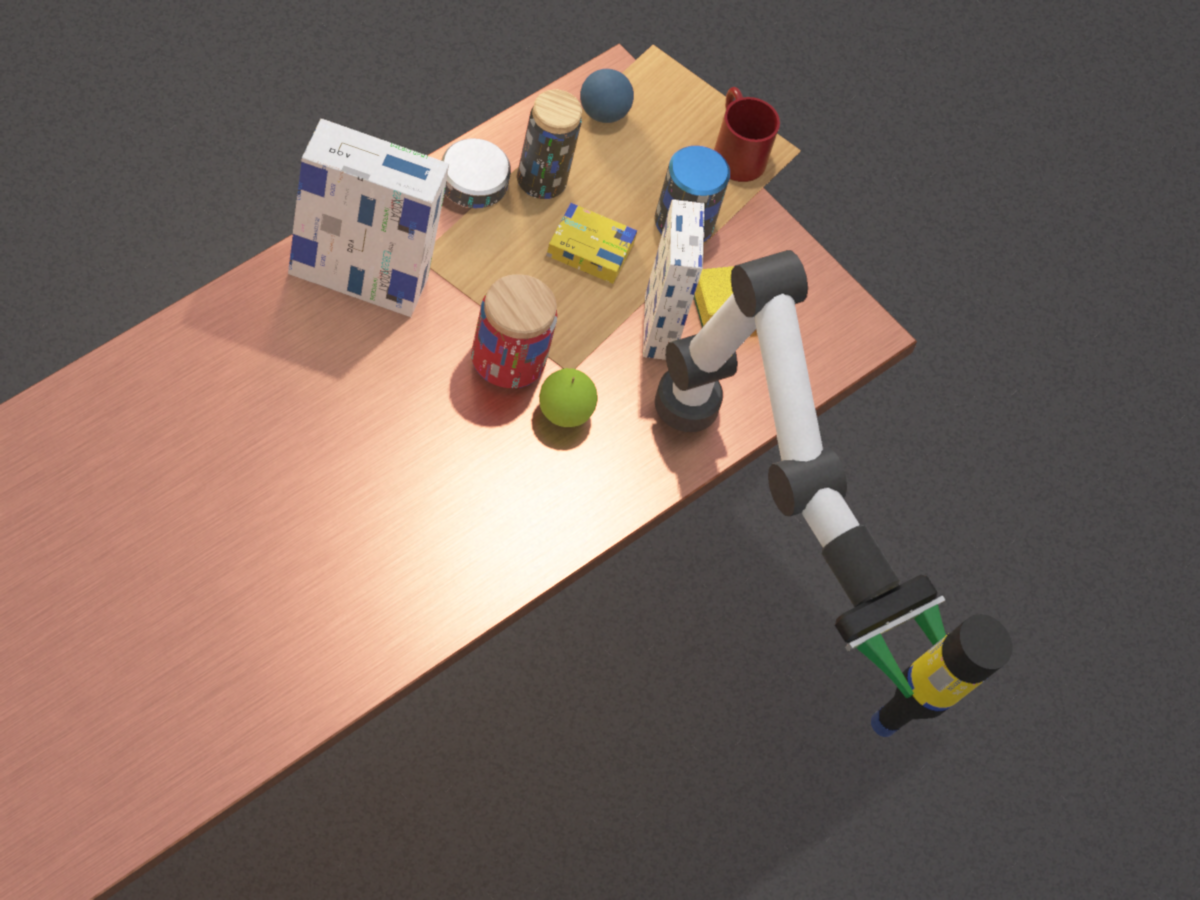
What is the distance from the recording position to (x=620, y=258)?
3.79 metres

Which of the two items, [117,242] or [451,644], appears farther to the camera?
[117,242]

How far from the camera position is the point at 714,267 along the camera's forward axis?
151.24 inches

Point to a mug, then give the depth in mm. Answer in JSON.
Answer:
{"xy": [746, 135], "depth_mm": 3941}

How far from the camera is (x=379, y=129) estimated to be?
4.68 meters

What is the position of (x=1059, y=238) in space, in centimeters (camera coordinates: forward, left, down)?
(477.1, -68.7, -31.6)

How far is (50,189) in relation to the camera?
453.8cm

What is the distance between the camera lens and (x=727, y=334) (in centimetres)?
351.0

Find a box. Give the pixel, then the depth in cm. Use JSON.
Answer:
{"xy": [366, 217], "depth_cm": 360.6}

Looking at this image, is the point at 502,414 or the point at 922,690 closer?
the point at 922,690

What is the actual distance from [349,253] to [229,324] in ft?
0.54

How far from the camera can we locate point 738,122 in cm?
391.9

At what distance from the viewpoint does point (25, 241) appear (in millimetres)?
4484

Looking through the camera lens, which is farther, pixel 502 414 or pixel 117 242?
pixel 117 242

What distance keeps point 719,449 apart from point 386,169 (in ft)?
1.67

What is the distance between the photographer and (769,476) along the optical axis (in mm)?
3380

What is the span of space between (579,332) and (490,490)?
249 millimetres

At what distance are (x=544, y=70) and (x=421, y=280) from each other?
1.16m

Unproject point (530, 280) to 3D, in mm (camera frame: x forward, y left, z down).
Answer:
(3644, 79, -194)
